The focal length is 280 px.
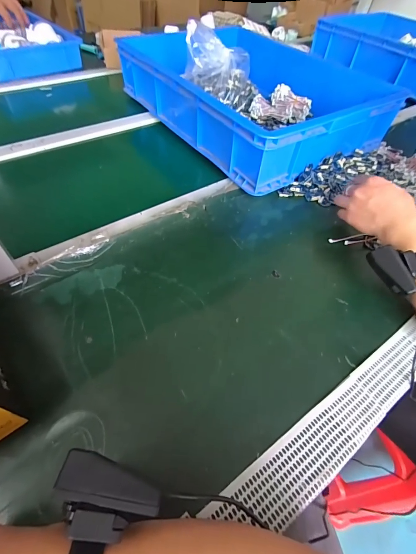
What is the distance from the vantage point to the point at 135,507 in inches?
7.34

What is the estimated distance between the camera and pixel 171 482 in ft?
0.876

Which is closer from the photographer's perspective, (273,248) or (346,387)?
(346,387)

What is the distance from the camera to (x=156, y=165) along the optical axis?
83.8 centimetres

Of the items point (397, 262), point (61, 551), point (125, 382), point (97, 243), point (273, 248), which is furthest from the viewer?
point (273, 248)

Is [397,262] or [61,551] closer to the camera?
[61,551]

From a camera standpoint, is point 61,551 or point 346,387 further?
point 346,387

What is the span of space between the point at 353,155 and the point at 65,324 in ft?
2.158

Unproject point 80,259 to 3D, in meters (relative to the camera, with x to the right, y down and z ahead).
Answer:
(-0.187, -0.025, 0.415)

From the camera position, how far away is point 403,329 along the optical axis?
39.6cm

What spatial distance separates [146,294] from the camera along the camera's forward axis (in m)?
0.393

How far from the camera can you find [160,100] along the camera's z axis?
0.684 meters

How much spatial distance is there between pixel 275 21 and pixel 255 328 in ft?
5.658

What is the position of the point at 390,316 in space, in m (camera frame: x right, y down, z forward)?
(0.262, 0.056, 0.406)

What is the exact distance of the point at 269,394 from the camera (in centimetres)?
32.8

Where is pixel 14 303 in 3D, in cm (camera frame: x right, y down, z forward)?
(-25.0, 3.4, 36.5)

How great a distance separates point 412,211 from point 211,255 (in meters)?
0.288

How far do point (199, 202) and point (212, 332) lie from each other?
245 mm

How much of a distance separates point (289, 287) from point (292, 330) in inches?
2.83

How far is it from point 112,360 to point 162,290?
113 millimetres

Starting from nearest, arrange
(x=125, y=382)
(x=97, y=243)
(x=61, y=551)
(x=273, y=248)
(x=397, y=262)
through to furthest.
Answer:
(x=61, y=551) → (x=125, y=382) → (x=397, y=262) → (x=97, y=243) → (x=273, y=248)

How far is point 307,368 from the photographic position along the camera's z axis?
0.347m

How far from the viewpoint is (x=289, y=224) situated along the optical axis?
511 millimetres
